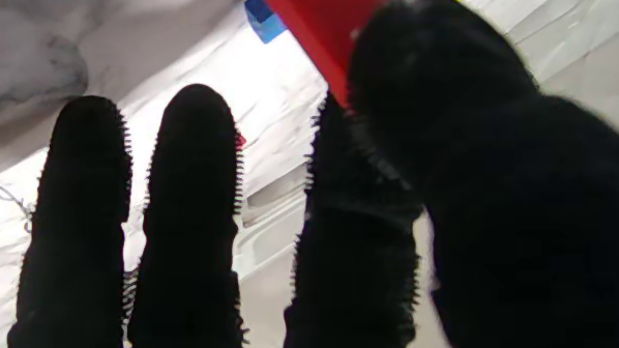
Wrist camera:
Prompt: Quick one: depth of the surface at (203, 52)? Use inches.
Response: 5.9 in

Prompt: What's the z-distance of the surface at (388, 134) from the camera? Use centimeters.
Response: 8.0 cm

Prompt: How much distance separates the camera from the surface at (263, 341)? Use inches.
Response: 24.9 in

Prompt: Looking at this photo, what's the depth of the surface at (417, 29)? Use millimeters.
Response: 81 mm

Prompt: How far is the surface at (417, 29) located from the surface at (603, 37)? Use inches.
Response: 40.7 in

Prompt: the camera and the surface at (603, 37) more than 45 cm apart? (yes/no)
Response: Yes

